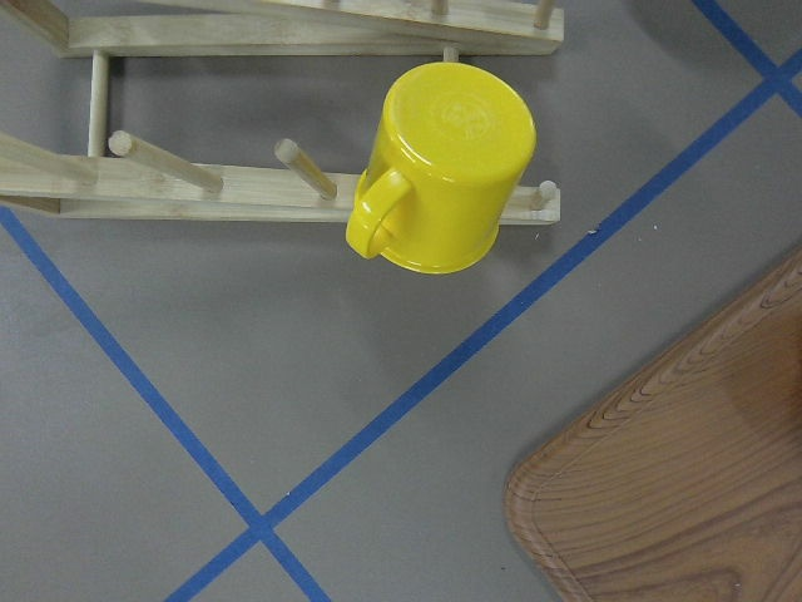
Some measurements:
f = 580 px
If you measured the yellow cup with a tape, what would you get along its longest side?

around 9.3cm

Let me know whether the yellow cup exceeds 14cm in width. True or false?

false

the depth at the yellow cup?

around 23.5cm

